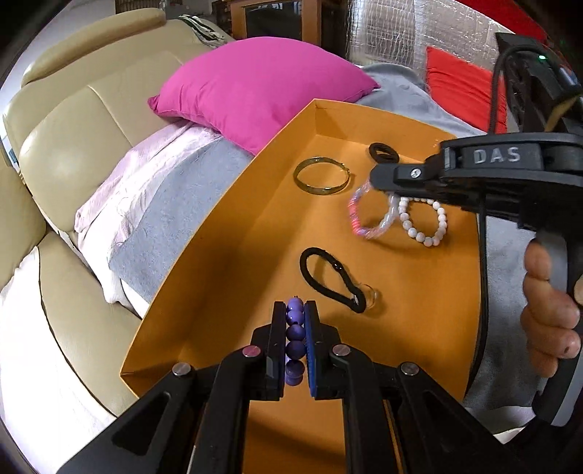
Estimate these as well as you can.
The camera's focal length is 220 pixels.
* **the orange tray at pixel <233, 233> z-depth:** 18.9 centimeters
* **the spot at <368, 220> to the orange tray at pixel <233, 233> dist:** 12.6 centimeters
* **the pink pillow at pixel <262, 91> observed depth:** 24.9 centimeters
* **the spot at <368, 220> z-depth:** 20.7 centimeters
